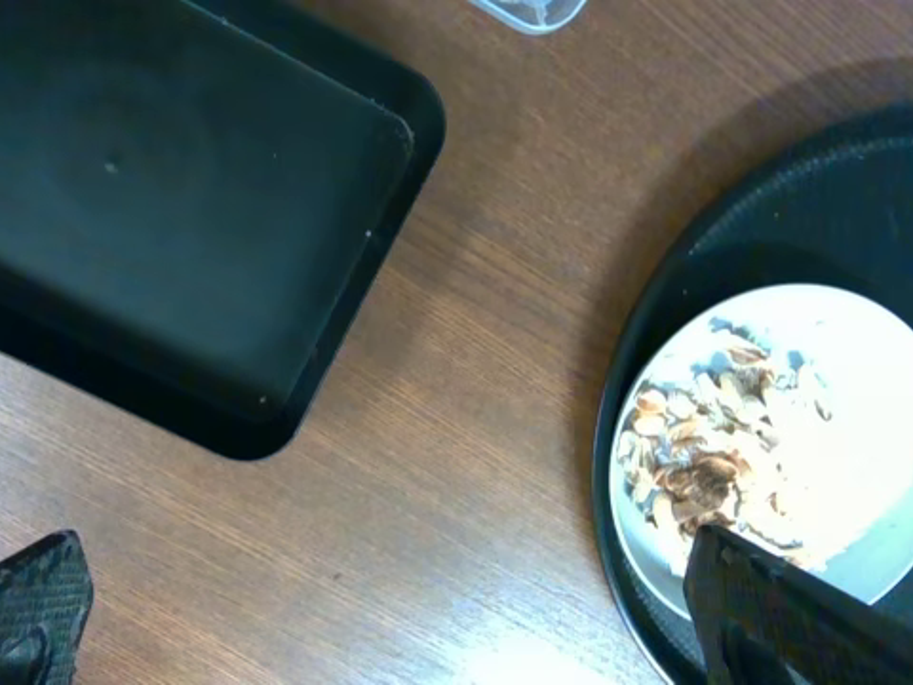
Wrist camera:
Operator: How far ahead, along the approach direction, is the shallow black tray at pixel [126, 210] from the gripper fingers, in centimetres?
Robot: 22.9 cm
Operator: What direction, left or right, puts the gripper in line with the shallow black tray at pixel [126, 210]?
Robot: left
